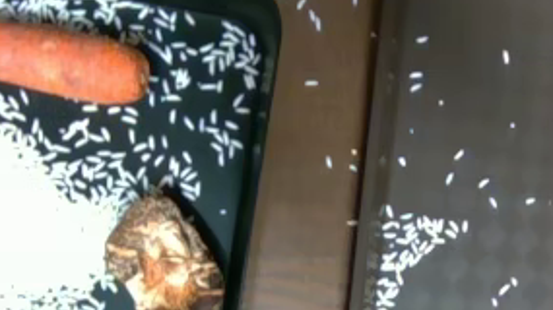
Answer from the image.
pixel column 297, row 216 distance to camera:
31.1 cm
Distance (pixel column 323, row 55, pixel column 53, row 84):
12.0 cm
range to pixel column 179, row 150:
31.2 cm
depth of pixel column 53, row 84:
29.4 cm
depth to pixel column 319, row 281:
30.6 cm
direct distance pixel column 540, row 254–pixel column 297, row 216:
12.6 cm
